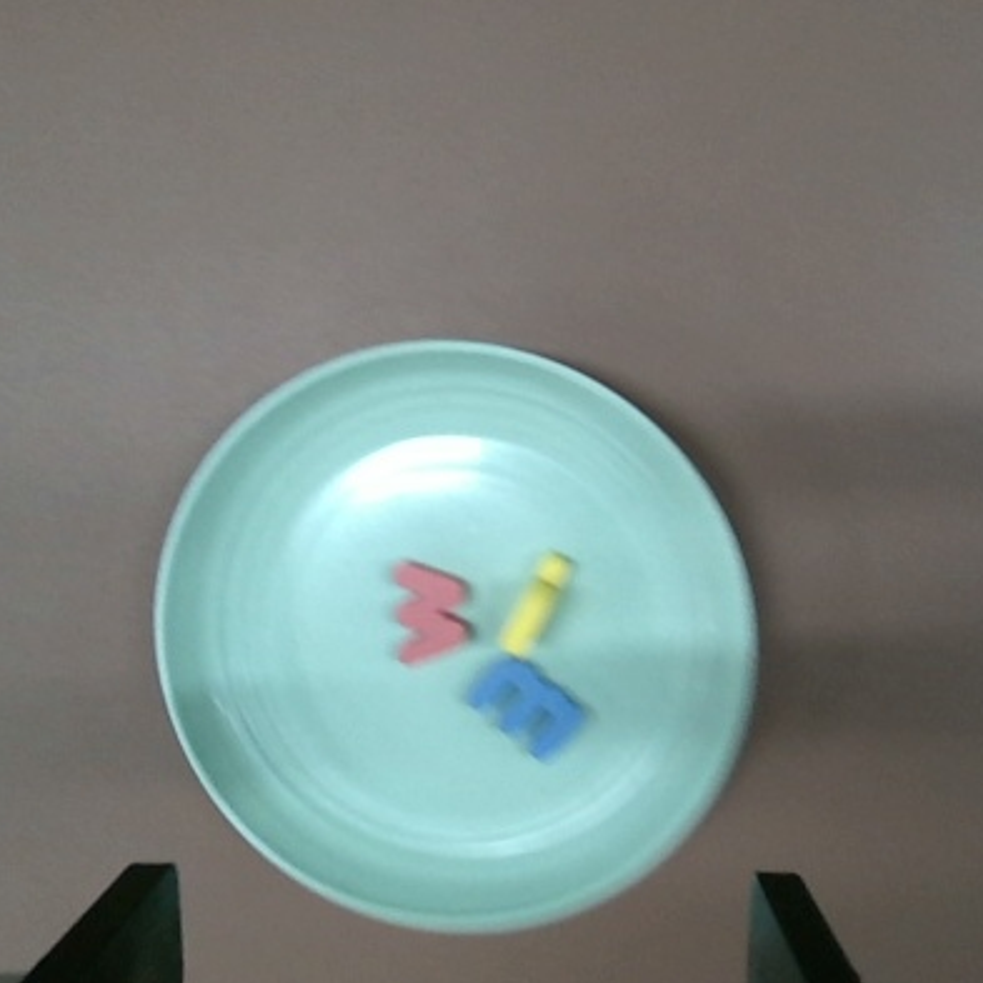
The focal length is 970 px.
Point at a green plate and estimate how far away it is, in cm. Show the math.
Location: (466, 461)
Endpoints: (156, 636), (754, 636)
Size in pixels = 754 - 156 = 598 px
True size: about 20.0 cm
Depth = focal length * true size / size in pixels = 970 * 20.0 / 598 = 32.4 cm
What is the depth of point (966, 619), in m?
0.33
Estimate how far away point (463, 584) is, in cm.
33.6
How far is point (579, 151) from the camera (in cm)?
31.7
